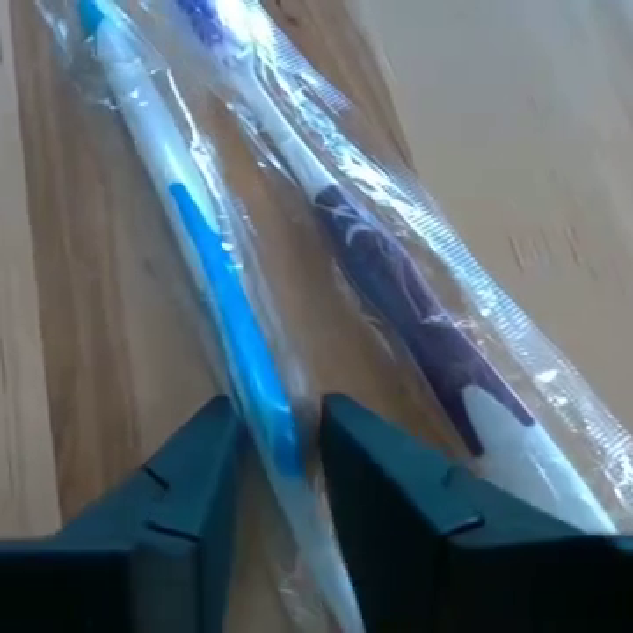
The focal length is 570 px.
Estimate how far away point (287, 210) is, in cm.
11.6
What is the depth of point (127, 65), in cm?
12.2
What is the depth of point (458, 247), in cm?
12.0
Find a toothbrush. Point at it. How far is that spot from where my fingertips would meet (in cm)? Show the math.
Where the fingertips would meet: at (289, 414), depth ≈ 10.9 cm
Toothbrush: at (524, 465), depth ≈ 9.8 cm
Ahead = object depth − fingertip depth = 9.8 − 10.9 = -1.1 cm
Right of the fingertips ≈ 3.9 cm
Down from the fingertips ≈ 0.7 cm
Straight-line distance = √(ahead² + right² + down²) = √((-1.1)² + 3.9² + 0.7²) = 4.1 cm
